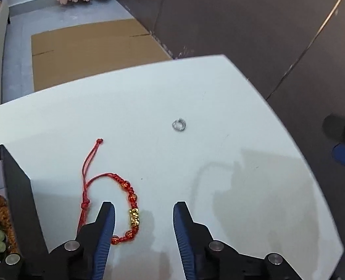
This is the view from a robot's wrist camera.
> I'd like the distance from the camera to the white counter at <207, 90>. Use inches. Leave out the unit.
9.9
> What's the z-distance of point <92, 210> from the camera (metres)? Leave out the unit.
0.142
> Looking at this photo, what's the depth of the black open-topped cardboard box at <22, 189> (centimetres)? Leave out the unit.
10.6
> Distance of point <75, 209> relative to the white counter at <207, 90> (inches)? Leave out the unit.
7.9
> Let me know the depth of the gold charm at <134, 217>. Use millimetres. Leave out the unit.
147
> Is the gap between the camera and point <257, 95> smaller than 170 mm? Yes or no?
No
